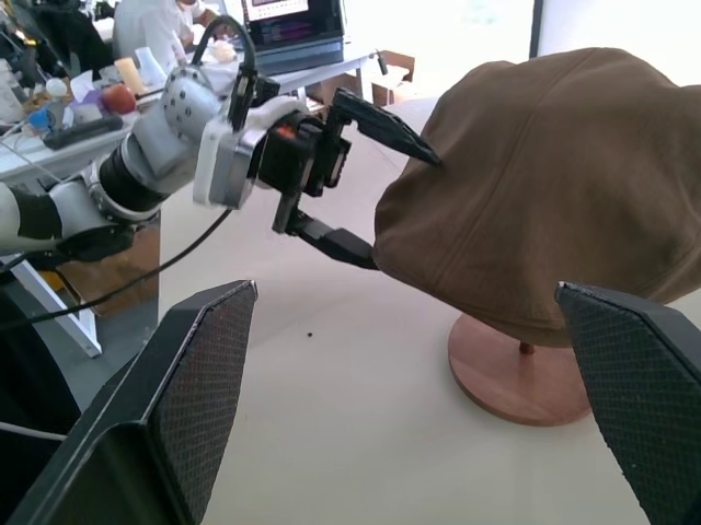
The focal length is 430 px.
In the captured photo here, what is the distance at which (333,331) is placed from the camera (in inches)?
17.83

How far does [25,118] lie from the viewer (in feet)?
4.55

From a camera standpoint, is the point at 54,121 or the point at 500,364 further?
the point at 54,121

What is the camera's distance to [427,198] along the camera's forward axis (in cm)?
27.0

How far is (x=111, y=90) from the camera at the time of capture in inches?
49.68

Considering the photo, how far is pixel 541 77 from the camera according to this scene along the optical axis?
0.812ft

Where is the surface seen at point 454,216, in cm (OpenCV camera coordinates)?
(6.2, -2.7, 24.9)

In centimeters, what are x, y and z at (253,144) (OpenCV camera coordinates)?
(-5.6, -7.2, 26.4)

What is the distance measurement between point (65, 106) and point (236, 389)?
152.4cm

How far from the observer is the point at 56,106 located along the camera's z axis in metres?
1.26

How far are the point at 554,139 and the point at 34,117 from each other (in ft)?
4.83

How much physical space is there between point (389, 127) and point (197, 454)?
0.825 ft

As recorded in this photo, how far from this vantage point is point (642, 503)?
7.2 centimetres

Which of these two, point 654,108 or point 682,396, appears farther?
point 654,108

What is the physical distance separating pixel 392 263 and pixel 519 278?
0.08m

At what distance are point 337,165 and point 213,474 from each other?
28.3 cm

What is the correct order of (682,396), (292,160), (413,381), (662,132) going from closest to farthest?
(682,396)
(662,132)
(292,160)
(413,381)

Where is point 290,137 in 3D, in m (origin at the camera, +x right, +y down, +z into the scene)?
(-0.037, -0.084, 0.291)

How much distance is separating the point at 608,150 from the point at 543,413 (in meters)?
0.22

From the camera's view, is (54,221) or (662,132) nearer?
(662,132)

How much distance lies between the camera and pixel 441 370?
401 mm

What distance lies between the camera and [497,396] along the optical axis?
0.36m

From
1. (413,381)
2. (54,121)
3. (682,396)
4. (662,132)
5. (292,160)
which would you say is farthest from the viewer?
(54,121)
